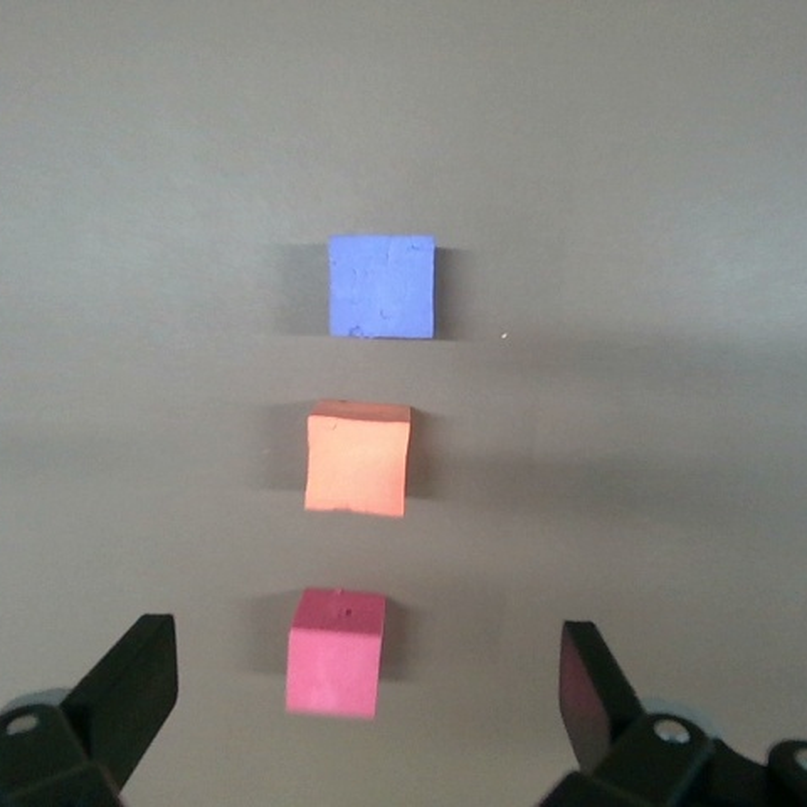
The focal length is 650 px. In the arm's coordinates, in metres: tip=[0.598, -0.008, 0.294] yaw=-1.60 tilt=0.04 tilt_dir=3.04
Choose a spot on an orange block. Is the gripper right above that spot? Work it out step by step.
Orange block: pixel (358, 441)
Going straight down, the gripper lands at: (395, 461)
Error right in the picture ~ -0.021 m
Error up in the picture ~ 0.012 m
Picture right, in the arm's axes = (cos(yaw), sin(yaw)) = (cos(-1.60), sin(-1.60)) = (-0.029, -1.000)
Picture up, in the arm's axes = (-sin(yaw), cos(yaw)) = (1.000, -0.029)
Move = error right * picture right + error up * picture up = -0.021 * (-0.029, -1.000) + 0.012 * (1.000, -0.029) = (0.013, 0.021) m
New position = tip + move = (0.598, -0.008) + (0.013, 0.021) = (0.611, 0.013) m
Length of the move = sqrt(0.013**2 + 0.021**2) = 0.025 m
Lined up (within 0.02 m)? 0.025 >= 0.02, so no
